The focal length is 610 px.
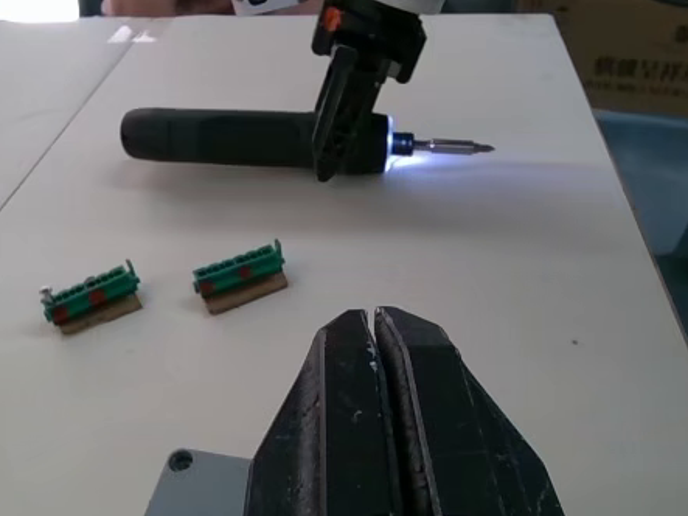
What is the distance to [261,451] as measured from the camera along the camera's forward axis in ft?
0.223

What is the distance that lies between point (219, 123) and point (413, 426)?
340mm

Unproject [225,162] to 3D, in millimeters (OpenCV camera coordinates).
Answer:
(-75, -60, 387)

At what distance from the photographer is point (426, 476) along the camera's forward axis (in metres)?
0.061

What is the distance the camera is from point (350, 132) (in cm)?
36.8

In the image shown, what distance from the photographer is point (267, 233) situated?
35.6 centimetres

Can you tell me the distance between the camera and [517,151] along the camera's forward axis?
16.53 inches

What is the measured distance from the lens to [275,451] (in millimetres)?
67

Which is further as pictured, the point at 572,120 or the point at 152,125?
the point at 572,120

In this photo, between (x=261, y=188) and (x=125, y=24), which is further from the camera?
(x=125, y=24)

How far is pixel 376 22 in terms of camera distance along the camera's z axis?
12.97 inches

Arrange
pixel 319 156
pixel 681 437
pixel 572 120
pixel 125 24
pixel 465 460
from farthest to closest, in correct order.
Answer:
1. pixel 125 24
2. pixel 572 120
3. pixel 319 156
4. pixel 681 437
5. pixel 465 460

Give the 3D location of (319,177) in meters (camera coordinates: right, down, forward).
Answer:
(-0.016, -0.050, 0.386)

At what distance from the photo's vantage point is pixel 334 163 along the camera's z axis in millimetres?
379

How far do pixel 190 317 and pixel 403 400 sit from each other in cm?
25.1

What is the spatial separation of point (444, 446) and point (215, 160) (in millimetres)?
345

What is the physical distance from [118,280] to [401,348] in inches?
10.18

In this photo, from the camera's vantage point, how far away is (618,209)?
1.225 ft

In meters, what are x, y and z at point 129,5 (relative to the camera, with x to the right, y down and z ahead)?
(-0.292, -0.343, 0.830)

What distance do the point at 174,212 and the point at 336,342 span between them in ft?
1.038

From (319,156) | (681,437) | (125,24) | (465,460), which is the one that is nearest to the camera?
(465,460)

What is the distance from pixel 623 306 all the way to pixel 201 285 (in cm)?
21.1

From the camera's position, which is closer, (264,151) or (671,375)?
(671,375)
